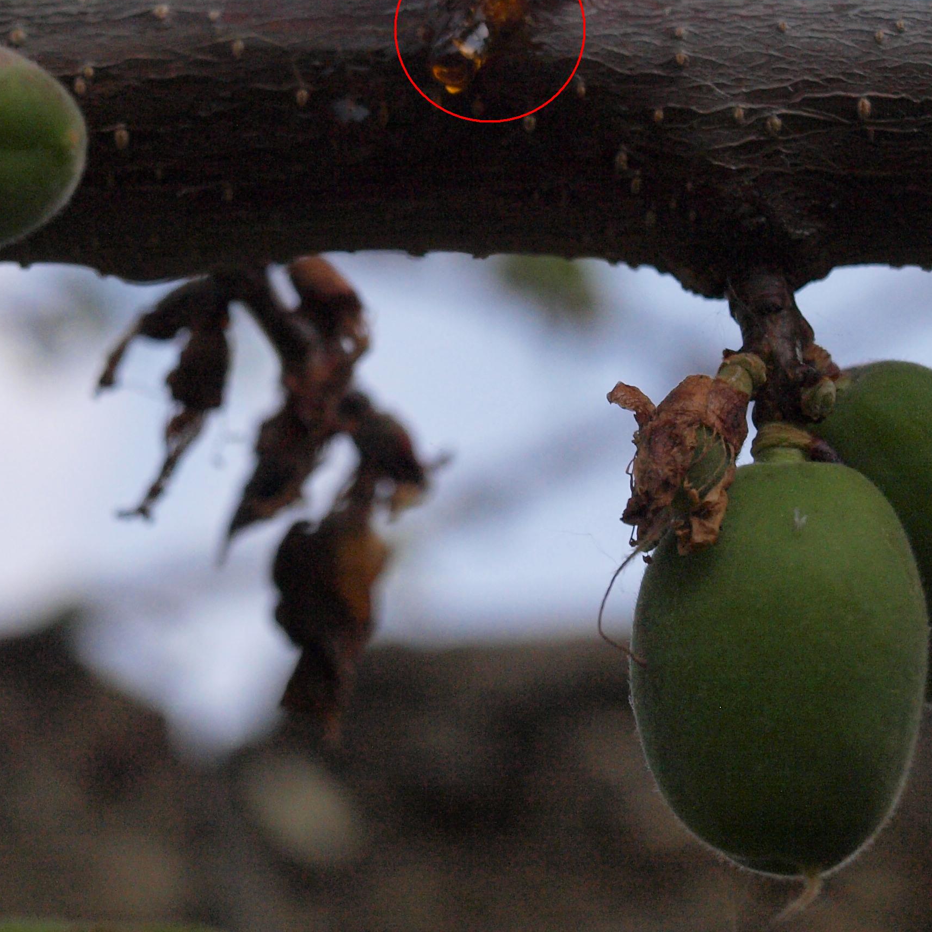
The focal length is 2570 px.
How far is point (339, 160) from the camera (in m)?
0.210
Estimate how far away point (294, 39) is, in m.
0.208
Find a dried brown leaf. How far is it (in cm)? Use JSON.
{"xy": [328, 609], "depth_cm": 24.2}
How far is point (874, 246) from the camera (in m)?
0.211
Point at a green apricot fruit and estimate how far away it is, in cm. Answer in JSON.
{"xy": [782, 668], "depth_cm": 17.9}
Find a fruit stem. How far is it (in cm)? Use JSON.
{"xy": [776, 343], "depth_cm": 20.2}
